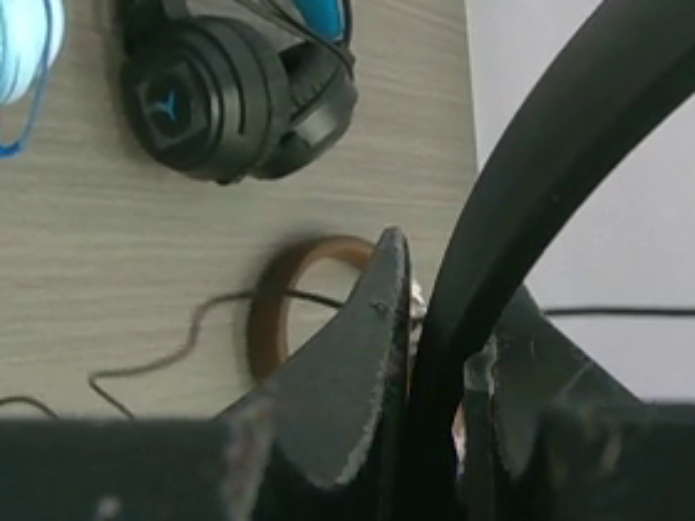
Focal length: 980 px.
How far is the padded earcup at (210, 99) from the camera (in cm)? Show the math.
Physical span: about 9.7 cm
Opposite edges: (138, 136), (282, 63)
Span in the image = sqrt((282 - 138)^2 + (136 - 63)^2) = 161 px
Depth = focal length * physical span / span in the image = 980 * 9.7 / 161 = 59.0 cm
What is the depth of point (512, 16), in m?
1.00
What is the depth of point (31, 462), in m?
0.03
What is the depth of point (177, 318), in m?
0.61
